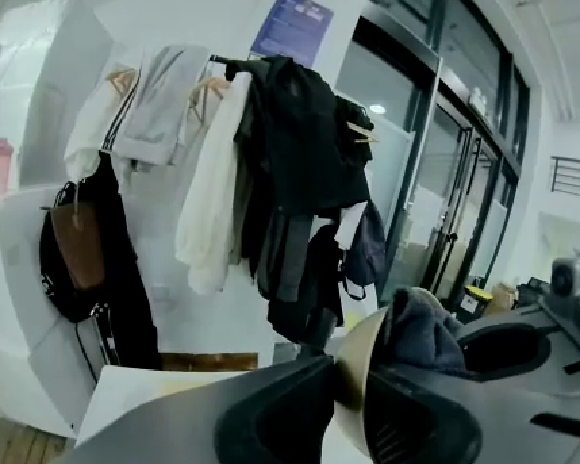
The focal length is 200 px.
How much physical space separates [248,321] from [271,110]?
1017mm

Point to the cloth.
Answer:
(425, 328)

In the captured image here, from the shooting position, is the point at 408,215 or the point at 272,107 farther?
the point at 408,215

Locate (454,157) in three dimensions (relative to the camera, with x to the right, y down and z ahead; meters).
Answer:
(1.640, -0.838, 1.639)

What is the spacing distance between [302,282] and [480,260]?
9.688 feet

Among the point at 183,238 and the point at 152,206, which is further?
the point at 152,206

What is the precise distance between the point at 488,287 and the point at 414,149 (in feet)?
8.993

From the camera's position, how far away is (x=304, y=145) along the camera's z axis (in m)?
0.581

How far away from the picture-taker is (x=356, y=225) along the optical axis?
758 mm

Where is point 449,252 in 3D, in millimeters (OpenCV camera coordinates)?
(1718, 184, 1780)

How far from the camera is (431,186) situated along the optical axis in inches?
64.09

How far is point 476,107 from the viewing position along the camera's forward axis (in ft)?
4.638

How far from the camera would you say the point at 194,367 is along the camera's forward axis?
3.545ft

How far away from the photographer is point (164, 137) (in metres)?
0.560

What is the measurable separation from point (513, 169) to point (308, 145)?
345.8 cm

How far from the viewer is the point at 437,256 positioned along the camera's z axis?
179.2 centimetres

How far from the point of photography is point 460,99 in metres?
1.386

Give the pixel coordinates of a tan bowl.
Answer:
[352, 356]

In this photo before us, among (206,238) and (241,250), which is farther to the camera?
(241,250)
